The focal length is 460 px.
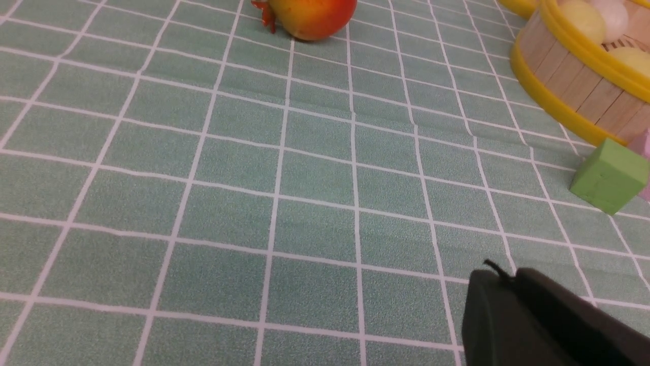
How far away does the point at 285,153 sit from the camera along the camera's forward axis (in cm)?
28.3

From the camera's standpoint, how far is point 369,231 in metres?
0.26

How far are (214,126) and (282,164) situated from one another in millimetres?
49

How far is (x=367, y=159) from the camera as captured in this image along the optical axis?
30.0cm

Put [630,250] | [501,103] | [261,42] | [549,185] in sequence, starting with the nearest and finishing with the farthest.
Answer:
[630,250] → [549,185] → [261,42] → [501,103]

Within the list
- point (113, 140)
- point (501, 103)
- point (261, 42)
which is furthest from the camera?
point (501, 103)

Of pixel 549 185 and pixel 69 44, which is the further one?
pixel 549 185

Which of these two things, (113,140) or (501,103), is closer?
(113,140)

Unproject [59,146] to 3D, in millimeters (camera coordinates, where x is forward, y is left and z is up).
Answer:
(242, 141, 22)

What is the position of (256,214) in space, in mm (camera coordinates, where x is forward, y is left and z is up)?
(245, 38, -14)

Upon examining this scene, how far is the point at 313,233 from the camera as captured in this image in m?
0.25

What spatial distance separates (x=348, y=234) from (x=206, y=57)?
6.78 inches

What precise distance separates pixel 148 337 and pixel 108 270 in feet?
0.12

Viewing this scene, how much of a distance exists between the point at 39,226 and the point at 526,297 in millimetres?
204

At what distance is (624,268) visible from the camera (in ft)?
0.96

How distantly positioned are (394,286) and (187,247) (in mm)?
106

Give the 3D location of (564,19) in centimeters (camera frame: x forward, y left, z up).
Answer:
(39.0, -20.1, 14.4)

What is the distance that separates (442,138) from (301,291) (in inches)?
6.82

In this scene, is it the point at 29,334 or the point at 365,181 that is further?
the point at 365,181

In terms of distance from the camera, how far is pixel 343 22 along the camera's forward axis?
36.9 cm

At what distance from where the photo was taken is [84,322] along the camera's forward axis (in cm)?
18.6

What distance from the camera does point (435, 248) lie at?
0.26 metres

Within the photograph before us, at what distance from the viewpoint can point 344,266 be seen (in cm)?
23.7
